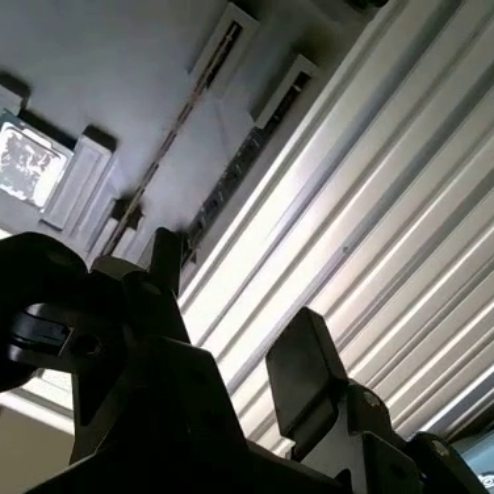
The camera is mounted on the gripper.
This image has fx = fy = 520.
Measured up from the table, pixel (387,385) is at 0.0 cm.
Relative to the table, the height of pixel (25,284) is 18.5 cm.
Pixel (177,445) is 21.7 cm above the table.
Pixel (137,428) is 20.7 cm above the table.
